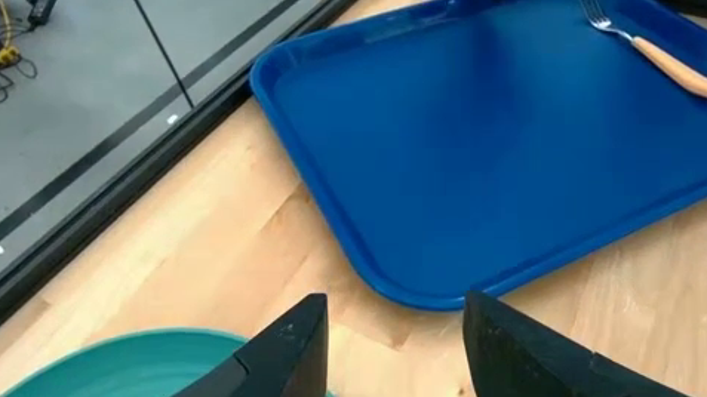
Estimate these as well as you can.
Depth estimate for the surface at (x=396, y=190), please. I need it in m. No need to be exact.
0.39 meters

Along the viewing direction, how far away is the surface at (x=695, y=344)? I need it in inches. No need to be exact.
12 inches

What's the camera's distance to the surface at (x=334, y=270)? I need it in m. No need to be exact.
0.35 meters

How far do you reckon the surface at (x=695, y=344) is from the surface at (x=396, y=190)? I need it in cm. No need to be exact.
23 centimeters

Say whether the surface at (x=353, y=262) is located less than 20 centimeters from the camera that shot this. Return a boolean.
False

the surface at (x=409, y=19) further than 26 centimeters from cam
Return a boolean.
True

